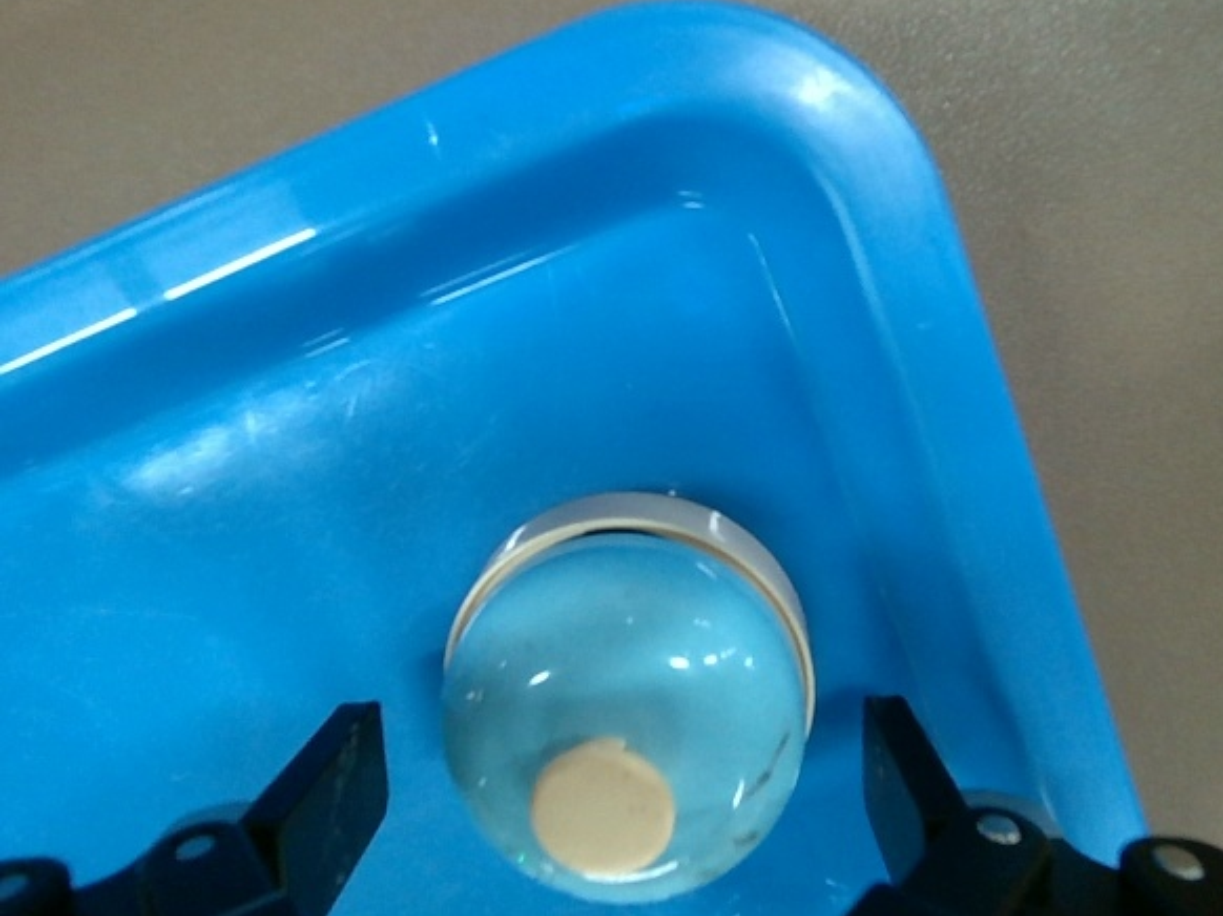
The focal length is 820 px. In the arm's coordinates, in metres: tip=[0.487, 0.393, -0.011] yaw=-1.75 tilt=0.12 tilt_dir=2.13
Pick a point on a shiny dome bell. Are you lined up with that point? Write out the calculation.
Shiny dome bell: at (625, 721)
Where the gripper would land: (623, 713)
Offset right in the picture ≈ 0.007 m
Offset up in the picture ≈ 0.028 m
Picture right, in the arm's axes = (cos(yaw), sin(yaw)) = (cos(-1.75), sin(-1.75)) = (-0.178, -0.984)
Picture up, in the arm's axes = (-sin(yaw), cos(yaw)) = (0.984, -0.178)
Move = offset right * picture right + offset up * picture up = 0.007 * (-0.178, -0.984) + 0.028 * (0.984, -0.178) = (0.026, -0.012) m
Target = tip + move = (0.487, 0.393) + (0.026, -0.012) = (0.513, 0.381) m
Length of the move = sqrt(0.026^2 + (-0.012)^2) = 0.029 m
Lined up (within 0.02 m)? 0.029 >= 0.02, so no
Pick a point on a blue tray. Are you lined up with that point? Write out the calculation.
Blue tray: at (631, 309)
Where the gripper would land: (623, 713)
Offset right in the picture ≈ 0.005 m
Offset up in the picture ≈ 0.081 m
Picture right, in the arm's axes = (cos(yaw), sin(yaw)) = (cos(-1.75), sin(-1.75)) = (-0.178, -0.984)
Picture up, in the arm's axes = (-sin(yaw), cos(yaw)) = (0.984, -0.178)
Move = offset right * picture right + offset up * picture up = 0.005 * (-0.178, -0.984) + 0.081 * (0.984, -0.178) = (0.079, -0.019) m
Target = tip + move = (0.487, 0.393) + (0.079, -0.019) = (0.566, 0.374) m
Length of the move = sqrt(0.079^2 + (-0.019)^2) = 0.081 m
Lined up (within 0.02 m)? 0.081 >= 0.02, so no
